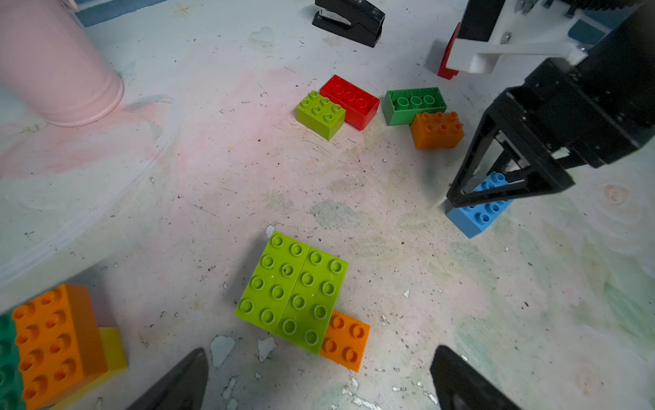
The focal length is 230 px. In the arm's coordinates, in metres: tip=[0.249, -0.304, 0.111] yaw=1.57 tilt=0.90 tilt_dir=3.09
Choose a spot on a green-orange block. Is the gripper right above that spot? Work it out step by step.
Green-orange block: at (260, 308)
Going straight down, the gripper lands at: (314, 343)
Gap right in the image ≈ -0.037 m
Gap up in the image ≈ 0.020 m
Image right, in the arm's axes = (cos(yaw), sin(yaw)) = (cos(1.57), sin(1.57)) = (0.001, 1.000)
Image up, in the arm's axes = (-sin(yaw), cos(yaw)) = (-1.000, 0.001)
Move = gap right × image right + gap up × image up = -0.037 × (0.001, 1.000) + 0.020 × (-1.000, 0.001) = (-0.020, -0.037) m
Target = tip + move = (0.249, -0.304) + (-0.020, -0.037) = (0.229, -0.341) m
Length of the move = √((-0.020)² + (-0.037)²) = 0.042 m
Lined up (within 0.02 m)? 0.042 ≥ 0.02, so no
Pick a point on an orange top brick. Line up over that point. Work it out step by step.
Orange top brick: at (437, 130)
Going straight down, the gripper lands at: (314, 343)
Gap right in the image ≈ 0.133 m
Gap up in the image ≈ 0.190 m
Image right, in the arm's axes = (cos(yaw), sin(yaw)) = (cos(1.57), sin(1.57)) = (0.001, 1.000)
Image up, in the arm's axes = (-sin(yaw), cos(yaw)) = (-1.000, 0.001)
Move = gap right × image right + gap up × image up = 0.133 × (0.001, 1.000) + 0.190 × (-1.000, 0.001) = (-0.190, 0.133) m
Target = tip + move = (0.249, -0.304) + (-0.190, 0.133) = (0.059, -0.171) m
Length of the move = √((-0.190)² + 0.133²) = 0.232 m
Lined up already (within 0.02 m)? 0.232 ≥ 0.02, so no
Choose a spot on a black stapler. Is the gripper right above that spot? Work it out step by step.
Black stapler: at (353, 19)
Going straight down, the gripper lands at: (314, 343)
Gap right in the image ≈ 0.052 m
Gap up in the image ≈ 0.368 m
Image right, in the arm's axes = (cos(yaw), sin(yaw)) = (cos(1.57), sin(1.57)) = (0.001, 1.000)
Image up, in the arm's axes = (-sin(yaw), cos(yaw)) = (-1.000, 0.001)
Move = gap right × image right + gap up × image up = 0.052 × (0.001, 1.000) + 0.368 × (-1.000, 0.001) = (-0.368, 0.052) m
Target = tip + move = (0.249, -0.304) + (-0.368, 0.052) = (-0.119, -0.252) m
Length of the move = √((-0.368)² + 0.052²) = 0.372 m
Lined up (within 0.02 m)? 0.372 ≥ 0.02, so no
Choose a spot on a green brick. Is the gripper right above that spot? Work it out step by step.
Green brick: at (419, 100)
Going straight down, the gripper lands at: (314, 343)
Gap right in the image ≈ 0.120 m
Gap up in the image ≈ 0.231 m
Image right, in the arm's axes = (cos(yaw), sin(yaw)) = (cos(1.57), sin(1.57)) = (0.001, 1.000)
Image up, in the arm's axes = (-sin(yaw), cos(yaw)) = (-1.000, 0.001)
Move = gap right × image right + gap up × image up = 0.120 × (0.001, 1.000) + 0.231 × (-1.000, 0.001) = (-0.231, 0.120) m
Target = tip + move = (0.249, -0.304) + (-0.231, 0.120) = (0.018, -0.184) m
Length of the move = √((-0.231)² + 0.120²) = 0.260 m
Lined up (within 0.02 m)? 0.260 ≥ 0.02, so no
